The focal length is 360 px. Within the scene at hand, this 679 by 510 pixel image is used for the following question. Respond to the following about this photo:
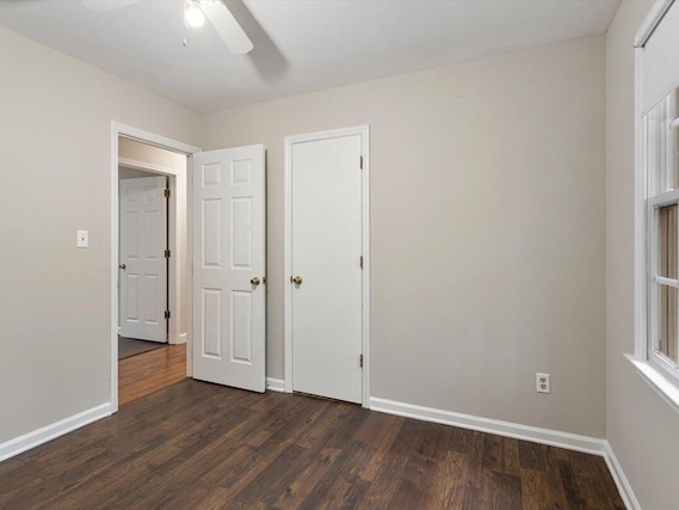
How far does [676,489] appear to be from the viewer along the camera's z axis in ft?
4.17

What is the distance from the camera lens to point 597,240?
2.14 metres

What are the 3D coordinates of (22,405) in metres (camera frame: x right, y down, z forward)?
(-1.87, 0.88, 2.03)

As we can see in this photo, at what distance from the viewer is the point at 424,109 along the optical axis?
2.52m

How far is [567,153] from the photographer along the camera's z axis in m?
2.19

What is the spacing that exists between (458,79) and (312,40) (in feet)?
3.31

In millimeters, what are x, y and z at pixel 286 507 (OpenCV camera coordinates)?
(-245, 1161, 1649)

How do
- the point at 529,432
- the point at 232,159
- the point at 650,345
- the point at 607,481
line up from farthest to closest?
the point at 232,159, the point at 529,432, the point at 607,481, the point at 650,345

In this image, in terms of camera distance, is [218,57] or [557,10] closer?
[557,10]

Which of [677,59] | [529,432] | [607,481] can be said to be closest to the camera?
[677,59]

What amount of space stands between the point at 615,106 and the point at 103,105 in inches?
124

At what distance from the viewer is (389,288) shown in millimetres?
2627

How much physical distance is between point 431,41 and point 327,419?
2531 mm

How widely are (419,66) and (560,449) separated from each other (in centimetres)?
256

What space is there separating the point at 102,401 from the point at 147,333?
2093 mm

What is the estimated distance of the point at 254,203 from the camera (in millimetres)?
2943

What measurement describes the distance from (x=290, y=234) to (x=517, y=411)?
2.00 m

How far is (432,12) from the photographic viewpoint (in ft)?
6.30

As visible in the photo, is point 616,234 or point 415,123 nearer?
point 616,234

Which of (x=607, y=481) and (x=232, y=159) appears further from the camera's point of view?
(x=232, y=159)

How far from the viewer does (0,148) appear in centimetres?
193

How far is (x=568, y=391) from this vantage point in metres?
2.21

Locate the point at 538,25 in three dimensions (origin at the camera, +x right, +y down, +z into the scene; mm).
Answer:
(1096, -1266, 2040)
